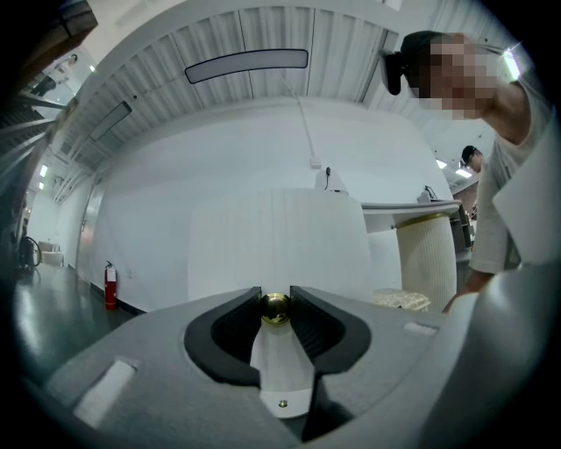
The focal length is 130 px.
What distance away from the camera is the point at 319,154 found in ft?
3.46

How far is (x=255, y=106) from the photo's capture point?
4.313 feet

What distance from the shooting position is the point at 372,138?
3.651 feet

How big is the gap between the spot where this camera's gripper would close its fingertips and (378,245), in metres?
1.05

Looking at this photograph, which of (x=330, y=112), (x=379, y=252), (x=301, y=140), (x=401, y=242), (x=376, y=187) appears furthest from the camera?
(x=330, y=112)

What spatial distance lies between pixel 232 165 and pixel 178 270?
962mm

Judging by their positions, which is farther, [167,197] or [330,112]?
[330,112]

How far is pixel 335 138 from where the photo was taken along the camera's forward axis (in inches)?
43.69

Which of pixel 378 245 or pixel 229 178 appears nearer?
pixel 378 245

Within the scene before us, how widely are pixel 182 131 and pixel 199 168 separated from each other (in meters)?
0.86

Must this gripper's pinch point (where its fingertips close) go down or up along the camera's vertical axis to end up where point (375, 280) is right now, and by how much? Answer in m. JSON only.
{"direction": "down", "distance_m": 0.362}

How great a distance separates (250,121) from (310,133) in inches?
26.39

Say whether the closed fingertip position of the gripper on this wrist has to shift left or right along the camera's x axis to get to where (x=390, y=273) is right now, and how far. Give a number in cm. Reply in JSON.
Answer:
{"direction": "right", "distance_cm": 83.3}

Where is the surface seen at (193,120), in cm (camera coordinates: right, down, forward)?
(-114.1, -136.2, 132.3)

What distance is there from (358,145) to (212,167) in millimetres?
1398

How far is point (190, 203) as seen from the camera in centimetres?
97.7

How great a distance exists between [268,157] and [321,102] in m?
1.21

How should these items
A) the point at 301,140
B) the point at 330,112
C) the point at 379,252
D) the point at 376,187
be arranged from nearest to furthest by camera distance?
the point at 379,252
the point at 376,187
the point at 301,140
the point at 330,112

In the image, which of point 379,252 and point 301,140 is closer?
point 379,252

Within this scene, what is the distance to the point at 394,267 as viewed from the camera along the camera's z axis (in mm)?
798

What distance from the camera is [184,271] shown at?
32.85 inches

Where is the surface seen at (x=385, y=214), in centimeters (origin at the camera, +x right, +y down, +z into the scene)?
(35.1, -2.7, 36.8)

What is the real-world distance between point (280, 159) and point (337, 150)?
534 mm

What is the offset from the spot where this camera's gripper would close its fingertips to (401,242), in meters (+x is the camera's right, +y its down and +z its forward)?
(0.613, 0.048, 0.413)

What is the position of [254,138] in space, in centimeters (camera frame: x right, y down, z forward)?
(-23.1, -80.0, 113.5)

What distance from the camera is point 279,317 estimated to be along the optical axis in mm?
100

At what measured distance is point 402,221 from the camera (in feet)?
1.55
